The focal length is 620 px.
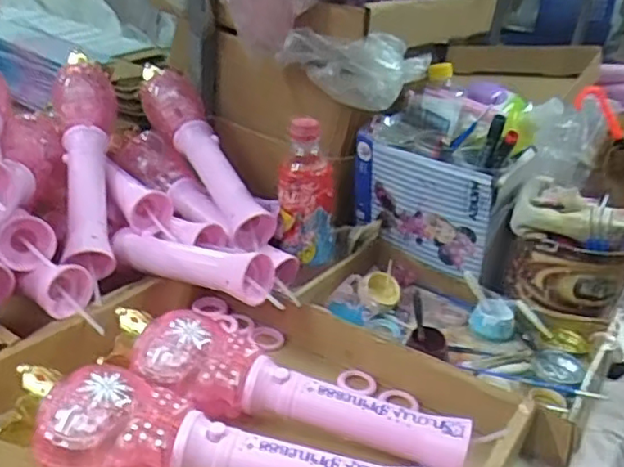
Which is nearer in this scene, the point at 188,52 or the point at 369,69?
the point at 369,69

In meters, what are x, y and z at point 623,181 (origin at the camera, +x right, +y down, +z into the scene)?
(0.374, -0.062, 0.745)

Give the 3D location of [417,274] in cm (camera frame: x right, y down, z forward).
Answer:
(12.7, 4.9, 75.4)

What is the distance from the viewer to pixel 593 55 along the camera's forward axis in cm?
124.9

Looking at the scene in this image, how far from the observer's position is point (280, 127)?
0.813m

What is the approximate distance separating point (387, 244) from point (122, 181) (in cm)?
31.9

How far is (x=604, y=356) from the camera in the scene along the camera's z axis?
59.9cm

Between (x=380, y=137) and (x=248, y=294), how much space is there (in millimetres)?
251

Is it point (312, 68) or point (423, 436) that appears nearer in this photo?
point (423, 436)

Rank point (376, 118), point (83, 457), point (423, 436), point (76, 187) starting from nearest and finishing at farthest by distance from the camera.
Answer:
point (83, 457) < point (423, 436) < point (76, 187) < point (376, 118)

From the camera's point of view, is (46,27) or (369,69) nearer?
(369,69)

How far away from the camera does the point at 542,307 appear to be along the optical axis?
26.74 inches

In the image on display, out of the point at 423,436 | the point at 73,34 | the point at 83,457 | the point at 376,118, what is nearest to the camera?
the point at 83,457

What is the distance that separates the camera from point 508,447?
0.466 meters

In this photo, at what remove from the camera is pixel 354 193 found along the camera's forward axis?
2.540 ft

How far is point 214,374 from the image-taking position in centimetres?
51.1

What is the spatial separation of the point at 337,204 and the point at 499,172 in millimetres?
206

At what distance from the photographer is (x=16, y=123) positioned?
67.5cm

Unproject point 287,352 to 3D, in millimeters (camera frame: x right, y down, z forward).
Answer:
(-26, 123, 650)

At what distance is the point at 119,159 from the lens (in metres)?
0.769

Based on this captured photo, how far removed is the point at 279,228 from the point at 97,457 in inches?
13.70

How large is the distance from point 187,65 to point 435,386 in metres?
0.523

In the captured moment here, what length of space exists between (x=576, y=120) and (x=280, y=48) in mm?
419
